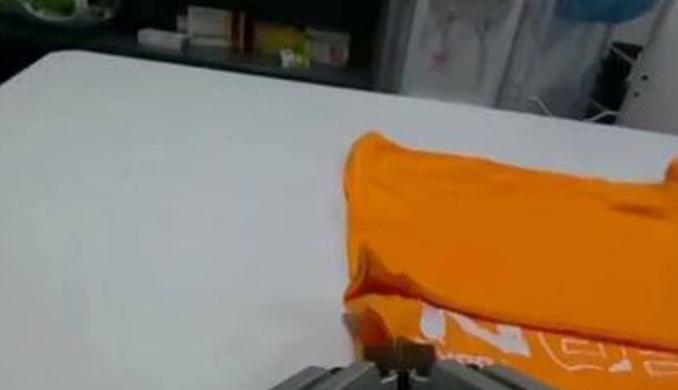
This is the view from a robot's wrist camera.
What's the camera depth reading for the surface at (535, 37)? Use a full sentence. The camera sees the surface at (535, 37) at a depth of 1.88 m.
depth of the surface at (398, 4)
Use a full sentence. From the viewpoint of this photo, the surface at (398, 4) is 1.67 m away.
Compare the surface at (350, 0) with the surface at (618, 182): which one is closer to the camera? Use a full sentence. Comparing how far the surface at (350, 0) and the surface at (618, 182) are from the camera, the nearer is the surface at (618, 182).
If I'm looking through this camera, how far away is the surface at (398, 7)? Use a full sentence. In camera coordinates, the surface at (398, 7) has a depth of 1.67 m.
In terms of distance to the camera, which is greater: the surface at (52, 40) or the surface at (623, 167)? Use a full sentence. Looking at the surface at (52, 40) and the surface at (623, 167), the one further back is the surface at (52, 40).
Estimate the true distance between the surface at (52, 40) and the surface at (350, 0). Use a full sentence. Going straight from the surface at (52, 40) to the surface at (350, 0) covers 0.90 m.
